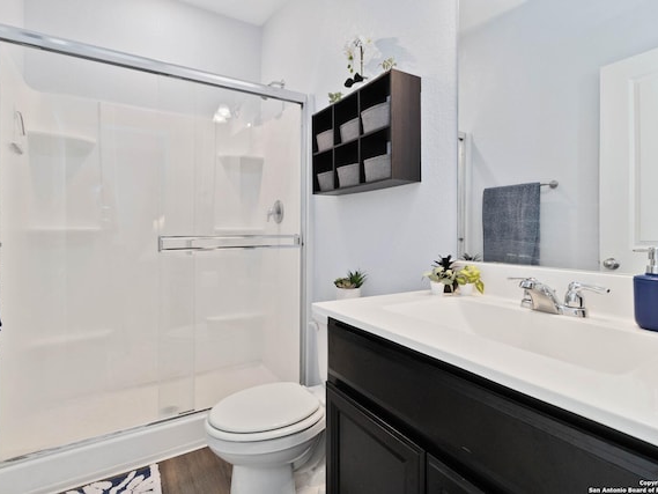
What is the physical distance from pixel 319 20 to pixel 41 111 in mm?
1507

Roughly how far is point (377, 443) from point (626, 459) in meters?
0.49

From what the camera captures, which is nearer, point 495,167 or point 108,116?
point 495,167

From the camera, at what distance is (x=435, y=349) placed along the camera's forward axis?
0.66 m

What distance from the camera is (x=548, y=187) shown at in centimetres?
104

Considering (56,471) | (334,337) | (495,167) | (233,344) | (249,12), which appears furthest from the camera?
(249,12)

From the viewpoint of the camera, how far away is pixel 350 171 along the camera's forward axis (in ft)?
4.95

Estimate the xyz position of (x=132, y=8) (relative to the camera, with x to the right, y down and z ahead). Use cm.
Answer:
(-127, -154, 225)

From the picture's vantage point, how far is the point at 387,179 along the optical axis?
134 centimetres

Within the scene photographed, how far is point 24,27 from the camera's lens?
1934 mm

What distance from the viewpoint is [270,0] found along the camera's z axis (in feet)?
7.84

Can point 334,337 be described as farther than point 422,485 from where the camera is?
Yes

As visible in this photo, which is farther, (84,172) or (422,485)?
(84,172)

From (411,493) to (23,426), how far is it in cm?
169

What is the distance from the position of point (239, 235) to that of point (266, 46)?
1.60 meters

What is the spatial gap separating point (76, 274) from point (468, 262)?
1814 millimetres

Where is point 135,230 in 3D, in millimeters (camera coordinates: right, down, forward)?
(-1008, -85, 1810)

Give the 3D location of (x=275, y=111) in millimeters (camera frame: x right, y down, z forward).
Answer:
(-317, -802, 2087)

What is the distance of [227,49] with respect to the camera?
8.55ft

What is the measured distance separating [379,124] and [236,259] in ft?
3.67

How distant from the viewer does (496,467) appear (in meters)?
0.57

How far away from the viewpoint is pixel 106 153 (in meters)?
1.76

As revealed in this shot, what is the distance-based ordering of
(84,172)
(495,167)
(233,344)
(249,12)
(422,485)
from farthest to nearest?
(249,12) > (233,344) > (84,172) > (495,167) > (422,485)
